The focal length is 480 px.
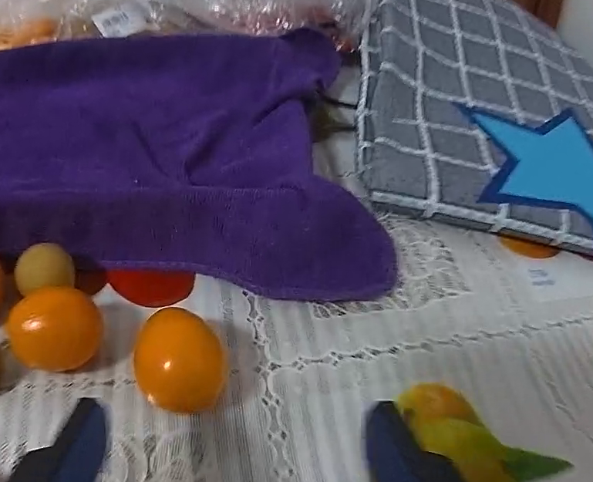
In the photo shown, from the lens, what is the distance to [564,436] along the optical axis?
15.9 centimetres

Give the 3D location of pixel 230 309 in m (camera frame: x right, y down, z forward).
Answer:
(-0.027, 0.028, 0.193)

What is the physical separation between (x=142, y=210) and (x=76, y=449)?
0.119 m

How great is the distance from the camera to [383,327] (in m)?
0.193

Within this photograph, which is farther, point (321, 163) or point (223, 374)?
point (321, 163)

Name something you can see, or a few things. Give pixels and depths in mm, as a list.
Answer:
- table (496,316): 204 mm
- orange (180,358): 144 mm

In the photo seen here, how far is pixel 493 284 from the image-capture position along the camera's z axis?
218 millimetres

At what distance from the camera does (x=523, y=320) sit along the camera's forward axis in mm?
204

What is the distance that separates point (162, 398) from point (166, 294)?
0.061 metres

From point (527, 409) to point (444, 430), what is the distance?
0.041 metres

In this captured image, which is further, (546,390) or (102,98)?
(102,98)

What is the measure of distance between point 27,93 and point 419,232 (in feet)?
0.996

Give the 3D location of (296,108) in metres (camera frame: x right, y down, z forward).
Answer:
(0.001, -0.072, 0.252)

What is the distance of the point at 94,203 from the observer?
18.1 cm

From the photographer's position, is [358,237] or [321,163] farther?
[321,163]

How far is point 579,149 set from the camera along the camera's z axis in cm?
29.5

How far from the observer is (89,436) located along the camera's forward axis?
89 mm

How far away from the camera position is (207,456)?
0.144 meters
